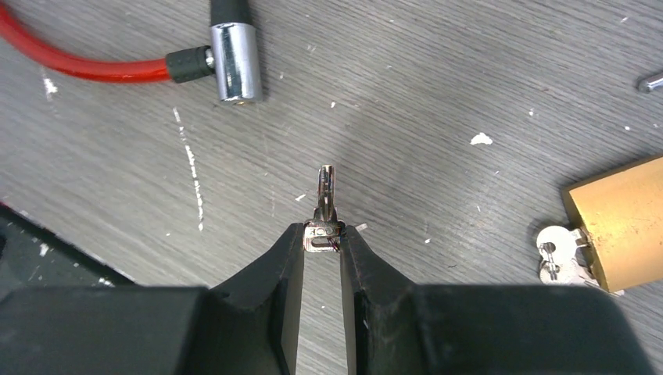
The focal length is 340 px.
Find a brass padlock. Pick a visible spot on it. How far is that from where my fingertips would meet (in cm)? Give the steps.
Where the fingertips would meet: at (320, 232), depth: about 14.9 cm
Brass padlock: at (613, 203), depth: about 15.9 cm
Ahead = object depth - fingertip depth = 15.9 - 14.9 = 1.0 cm
Right of the fingertips: about 13.9 cm
Down from the fingertips: about -1.2 cm
Total distance = sqrt(ahead^2 + right^2 + down^2) = sqrt(1.0^2 + 13.9^2 + (-1.2)^2) = 14.0 cm
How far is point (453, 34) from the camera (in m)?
0.175
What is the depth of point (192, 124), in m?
0.212
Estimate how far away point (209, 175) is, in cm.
21.5
